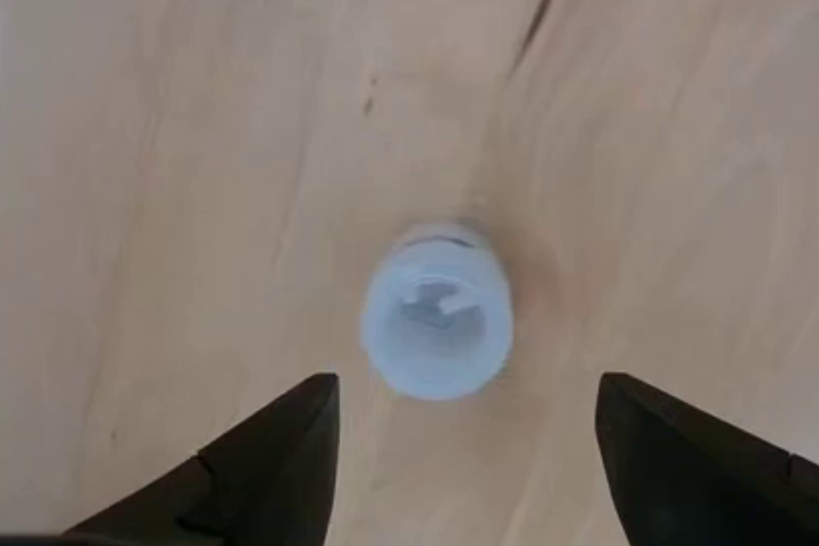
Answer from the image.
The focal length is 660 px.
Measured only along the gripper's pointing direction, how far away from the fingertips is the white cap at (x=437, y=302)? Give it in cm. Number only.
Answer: 3.1
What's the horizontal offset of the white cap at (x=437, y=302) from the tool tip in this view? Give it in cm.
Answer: 0.4 left
